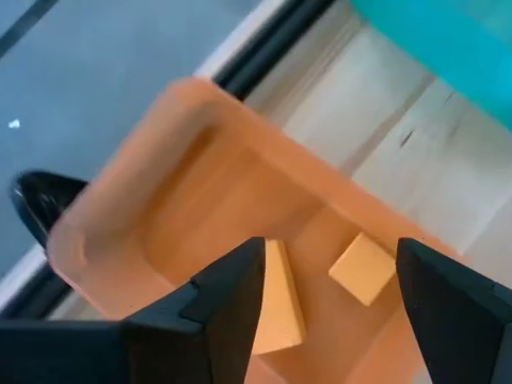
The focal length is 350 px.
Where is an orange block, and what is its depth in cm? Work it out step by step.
Pixel: (363, 270)
Endpoints: (347, 289), (381, 248)
Span in pixels = √((381 − 347)² + (289 − 248)²) = 53 px
Real span ≈ 3.0 cm
Depth = focal length × real span ÷ span in pixels = 350 × 3.0 ÷ 53 = 19.8 cm
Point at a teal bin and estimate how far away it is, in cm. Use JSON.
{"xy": [493, 53], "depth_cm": 18.1}
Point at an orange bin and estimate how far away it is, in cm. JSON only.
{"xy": [209, 181], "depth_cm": 24.2}
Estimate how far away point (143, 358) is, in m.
0.04
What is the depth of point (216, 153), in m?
0.24
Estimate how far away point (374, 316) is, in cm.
21.8
